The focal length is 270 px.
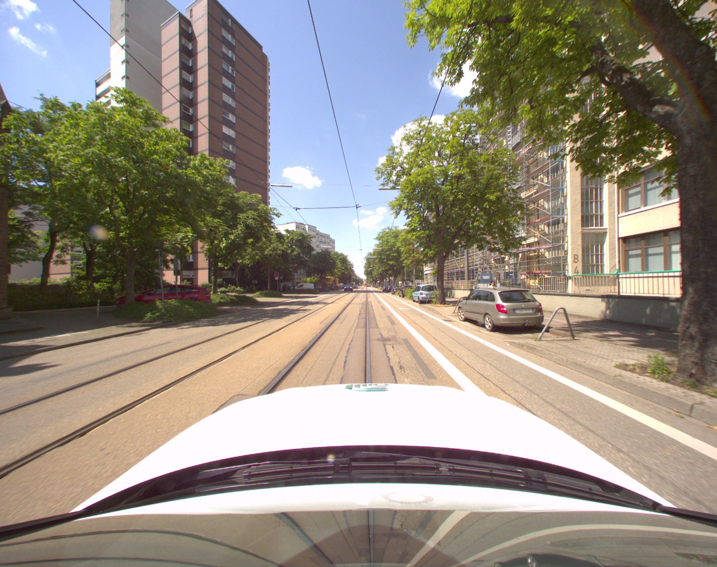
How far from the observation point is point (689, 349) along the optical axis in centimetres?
388

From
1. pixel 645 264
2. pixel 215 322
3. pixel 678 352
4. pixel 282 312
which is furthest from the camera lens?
pixel 645 264

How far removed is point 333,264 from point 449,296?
45.6 m

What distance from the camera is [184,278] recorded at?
4467cm

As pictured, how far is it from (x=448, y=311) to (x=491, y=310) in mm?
5537

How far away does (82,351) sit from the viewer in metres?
6.83

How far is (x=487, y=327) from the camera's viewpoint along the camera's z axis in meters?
10.2

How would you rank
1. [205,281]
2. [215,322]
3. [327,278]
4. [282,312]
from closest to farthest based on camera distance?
[215,322] → [282,312] → [205,281] → [327,278]

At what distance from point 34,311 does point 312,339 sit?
17568 millimetres

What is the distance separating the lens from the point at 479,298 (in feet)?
34.2

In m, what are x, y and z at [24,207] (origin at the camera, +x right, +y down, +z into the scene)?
(-18.65, -4.05, 14.75)

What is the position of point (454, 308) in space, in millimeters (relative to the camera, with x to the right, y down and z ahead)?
(5558, 1580, 16473)

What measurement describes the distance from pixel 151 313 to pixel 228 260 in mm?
9646

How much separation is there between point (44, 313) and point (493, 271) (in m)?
36.1

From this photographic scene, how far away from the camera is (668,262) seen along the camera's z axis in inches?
639

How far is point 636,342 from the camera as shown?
250 inches

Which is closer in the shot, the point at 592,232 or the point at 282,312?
the point at 282,312

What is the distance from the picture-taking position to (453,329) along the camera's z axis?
9.48 m

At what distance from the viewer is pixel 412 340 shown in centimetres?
728

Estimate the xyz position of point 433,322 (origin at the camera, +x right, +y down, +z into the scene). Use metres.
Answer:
(2.91, 1.66, 11.24)

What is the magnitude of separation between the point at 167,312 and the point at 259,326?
517 centimetres

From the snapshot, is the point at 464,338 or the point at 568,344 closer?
the point at 568,344

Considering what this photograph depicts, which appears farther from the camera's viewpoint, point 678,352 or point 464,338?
point 464,338
